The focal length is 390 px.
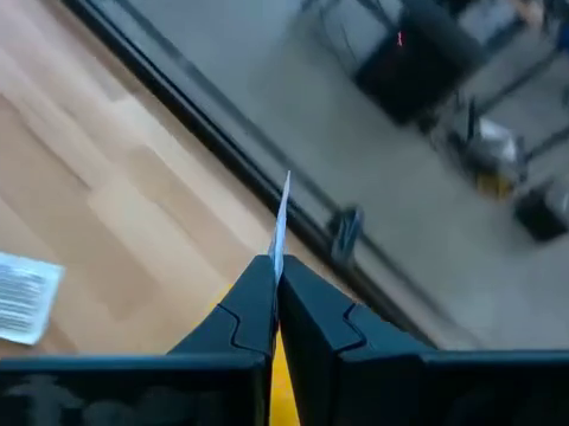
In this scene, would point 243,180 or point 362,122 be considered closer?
point 243,180

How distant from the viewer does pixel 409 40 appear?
90.73 inches

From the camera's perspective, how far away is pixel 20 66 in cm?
32.1

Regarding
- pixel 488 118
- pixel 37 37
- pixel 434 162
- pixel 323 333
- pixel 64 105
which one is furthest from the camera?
pixel 488 118

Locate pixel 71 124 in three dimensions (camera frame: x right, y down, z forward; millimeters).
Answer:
(-186, -77, 320)

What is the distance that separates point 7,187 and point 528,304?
2.70m

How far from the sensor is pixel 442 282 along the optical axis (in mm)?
2087

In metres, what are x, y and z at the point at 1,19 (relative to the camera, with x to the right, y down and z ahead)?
(-0.267, -0.184, 0.336)

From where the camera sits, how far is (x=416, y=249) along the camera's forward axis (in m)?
2.11

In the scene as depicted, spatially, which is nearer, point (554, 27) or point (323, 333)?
point (323, 333)

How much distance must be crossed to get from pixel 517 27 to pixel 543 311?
1823 mm

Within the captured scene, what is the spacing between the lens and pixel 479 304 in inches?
84.34

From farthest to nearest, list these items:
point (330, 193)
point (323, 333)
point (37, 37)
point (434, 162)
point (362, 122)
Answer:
point (434, 162) → point (362, 122) → point (330, 193) → point (37, 37) → point (323, 333)

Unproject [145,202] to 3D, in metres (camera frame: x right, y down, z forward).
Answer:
(-0.120, -0.009, 0.321)

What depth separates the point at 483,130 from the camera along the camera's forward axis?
285.9cm

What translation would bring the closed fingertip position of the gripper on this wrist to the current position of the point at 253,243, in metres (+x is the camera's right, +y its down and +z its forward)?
(-0.030, 0.010, 0.253)

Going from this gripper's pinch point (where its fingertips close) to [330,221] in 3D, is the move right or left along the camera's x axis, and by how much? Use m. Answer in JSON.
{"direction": "right", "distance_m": 0.047}

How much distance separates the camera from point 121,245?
11.45 inches

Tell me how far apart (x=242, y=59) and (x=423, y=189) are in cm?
133.5

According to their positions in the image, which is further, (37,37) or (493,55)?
(493,55)

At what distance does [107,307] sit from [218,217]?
130 mm

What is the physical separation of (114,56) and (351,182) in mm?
1804

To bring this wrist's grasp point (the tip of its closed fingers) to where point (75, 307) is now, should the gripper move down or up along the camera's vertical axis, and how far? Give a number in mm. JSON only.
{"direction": "down", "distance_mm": 47}

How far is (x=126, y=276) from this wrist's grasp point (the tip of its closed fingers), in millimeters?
211

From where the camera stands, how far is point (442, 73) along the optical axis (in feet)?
7.59

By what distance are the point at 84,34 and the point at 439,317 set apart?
1946 mm

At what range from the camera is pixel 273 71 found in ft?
7.41
